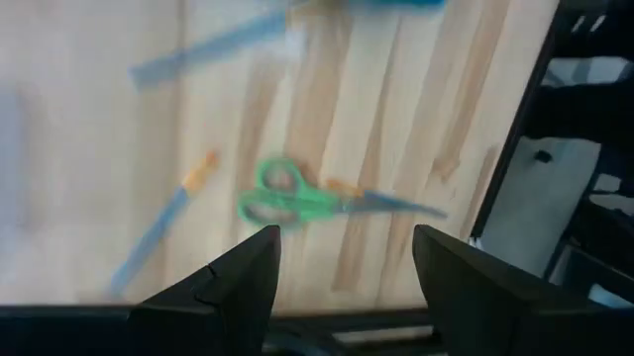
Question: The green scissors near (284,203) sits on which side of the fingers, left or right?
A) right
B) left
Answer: B

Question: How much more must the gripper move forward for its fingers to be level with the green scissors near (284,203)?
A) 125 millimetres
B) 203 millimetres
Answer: B

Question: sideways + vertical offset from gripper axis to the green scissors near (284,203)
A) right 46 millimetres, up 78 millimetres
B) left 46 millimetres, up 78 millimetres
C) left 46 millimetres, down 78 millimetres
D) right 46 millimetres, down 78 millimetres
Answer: C

